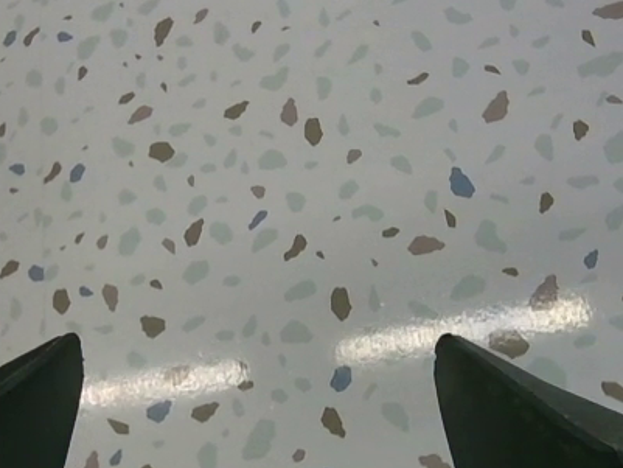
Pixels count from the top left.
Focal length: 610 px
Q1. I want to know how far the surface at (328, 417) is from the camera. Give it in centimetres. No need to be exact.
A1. 36 cm

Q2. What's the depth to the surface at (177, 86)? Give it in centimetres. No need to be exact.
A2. 45 cm

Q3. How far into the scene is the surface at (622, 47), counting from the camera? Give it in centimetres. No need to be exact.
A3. 38 cm

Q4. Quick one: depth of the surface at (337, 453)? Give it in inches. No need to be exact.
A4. 14 in

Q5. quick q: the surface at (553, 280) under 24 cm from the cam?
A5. no

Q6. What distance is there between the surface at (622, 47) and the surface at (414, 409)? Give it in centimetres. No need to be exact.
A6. 25 cm

